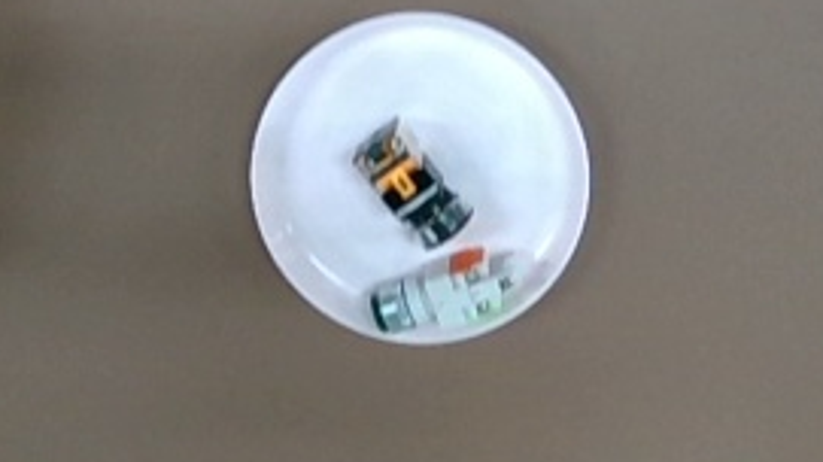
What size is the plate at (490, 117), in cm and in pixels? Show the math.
Physical size ≈ 18.3 cm
Opposite edges: (250, 179), (587, 179)
Size in pixels = 587 - 250 = 337 px
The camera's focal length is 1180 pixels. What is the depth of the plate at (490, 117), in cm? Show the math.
Depth = focal length * physical size / size in pixels = 1180 * 18.3 / 337 = 64.1 cm
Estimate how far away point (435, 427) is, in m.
0.69
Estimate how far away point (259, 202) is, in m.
0.64
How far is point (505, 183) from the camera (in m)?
0.65
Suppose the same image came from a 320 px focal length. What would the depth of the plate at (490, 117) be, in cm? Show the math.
Depth = focal length * physical size / size in pixels = 320 * 18.3 / 337 = 17.4 cm
